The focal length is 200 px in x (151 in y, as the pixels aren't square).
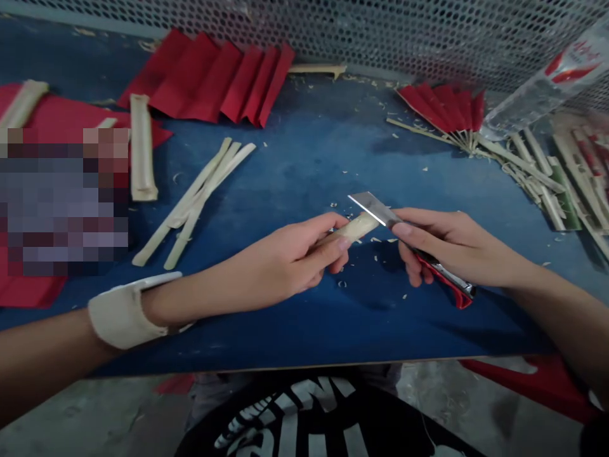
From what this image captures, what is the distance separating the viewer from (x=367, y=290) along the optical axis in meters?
0.209

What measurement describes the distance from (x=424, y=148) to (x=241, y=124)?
11.13 inches

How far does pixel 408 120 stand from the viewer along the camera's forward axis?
0.324 m

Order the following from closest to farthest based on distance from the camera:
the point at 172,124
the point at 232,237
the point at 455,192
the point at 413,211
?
the point at 413,211, the point at 232,237, the point at 455,192, the point at 172,124

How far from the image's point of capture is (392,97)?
0.344m

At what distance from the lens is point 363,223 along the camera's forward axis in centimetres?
18.1

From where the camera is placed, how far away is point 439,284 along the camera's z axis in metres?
0.213

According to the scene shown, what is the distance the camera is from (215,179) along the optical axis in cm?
25.9

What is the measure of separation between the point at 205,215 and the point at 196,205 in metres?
0.018

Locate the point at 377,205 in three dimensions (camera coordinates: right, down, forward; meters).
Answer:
(0.070, -0.028, 0.177)

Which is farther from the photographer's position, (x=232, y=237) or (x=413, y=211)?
(x=232, y=237)

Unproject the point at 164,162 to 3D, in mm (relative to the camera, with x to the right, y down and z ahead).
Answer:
(-165, -106, 275)

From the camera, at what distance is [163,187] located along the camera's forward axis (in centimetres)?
25.9

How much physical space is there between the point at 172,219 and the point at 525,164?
1.760 ft

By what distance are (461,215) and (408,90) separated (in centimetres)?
37.9

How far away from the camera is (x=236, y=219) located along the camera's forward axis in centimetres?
24.4

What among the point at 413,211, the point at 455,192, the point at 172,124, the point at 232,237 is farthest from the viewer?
the point at 172,124

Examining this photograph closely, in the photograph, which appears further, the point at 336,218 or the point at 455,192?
the point at 455,192

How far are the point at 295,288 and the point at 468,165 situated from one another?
36.5cm

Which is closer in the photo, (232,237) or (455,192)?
(232,237)

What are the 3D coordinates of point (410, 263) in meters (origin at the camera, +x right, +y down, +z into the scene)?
(0.109, 0.048, 0.186)

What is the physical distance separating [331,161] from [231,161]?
5.16 inches

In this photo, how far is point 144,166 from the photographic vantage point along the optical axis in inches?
10.34
